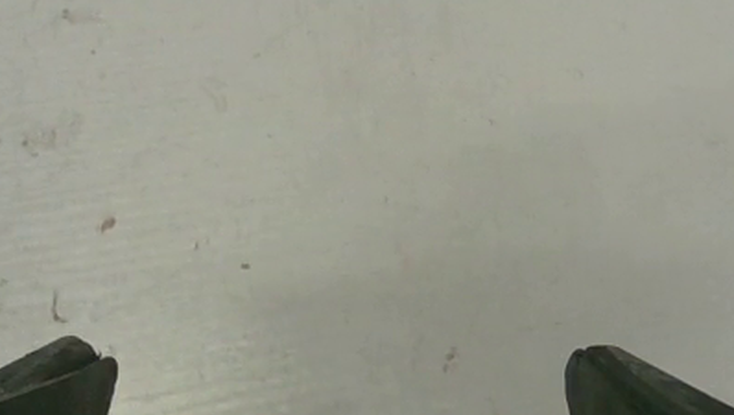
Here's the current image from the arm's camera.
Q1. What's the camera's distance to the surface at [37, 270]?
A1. About 8.5 inches.

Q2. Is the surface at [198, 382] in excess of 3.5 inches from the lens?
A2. Yes.

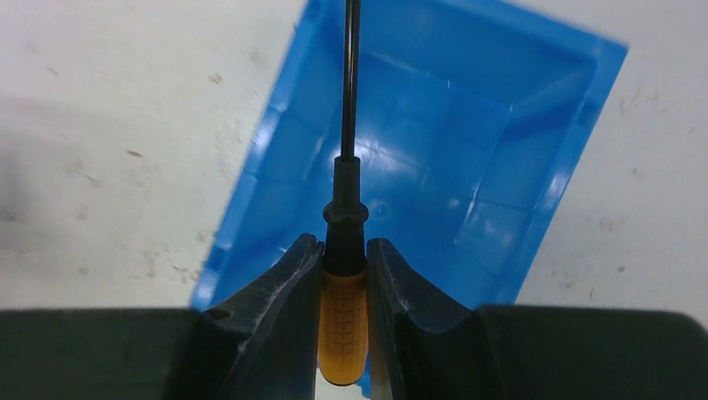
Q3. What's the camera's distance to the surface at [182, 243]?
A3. About 11.5 inches.

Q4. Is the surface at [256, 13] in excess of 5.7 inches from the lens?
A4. Yes.

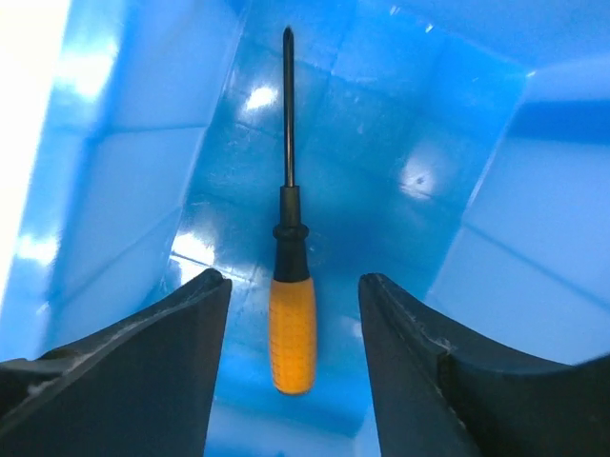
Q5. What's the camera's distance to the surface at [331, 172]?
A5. About 7.4 inches.

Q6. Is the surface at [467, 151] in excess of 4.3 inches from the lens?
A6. Yes.

